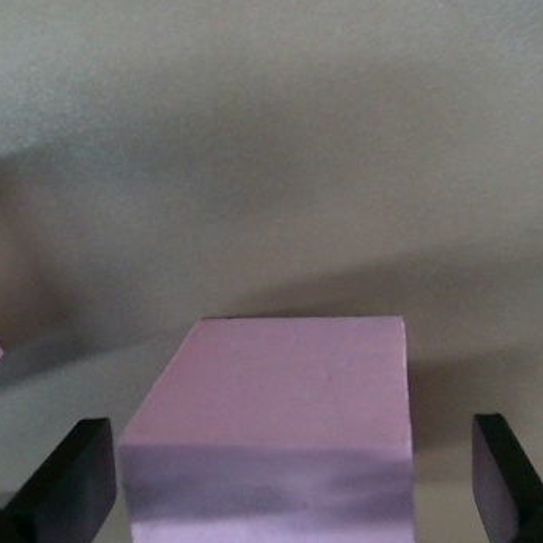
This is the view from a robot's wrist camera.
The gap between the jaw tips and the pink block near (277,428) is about 41 mm.
